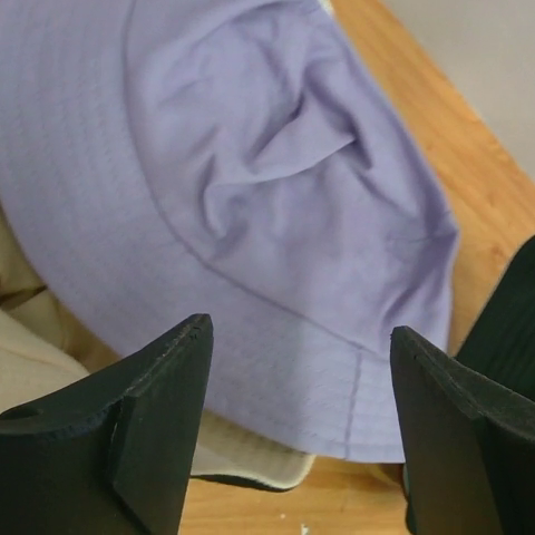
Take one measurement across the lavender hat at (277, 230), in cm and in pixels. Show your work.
True size: about 21.2 cm
Edges: (13, 230), (456, 230)
Size in the image = 456 - 13 = 443 px
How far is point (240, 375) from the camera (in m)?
0.19
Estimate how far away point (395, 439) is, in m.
0.22
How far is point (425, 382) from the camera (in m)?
0.10
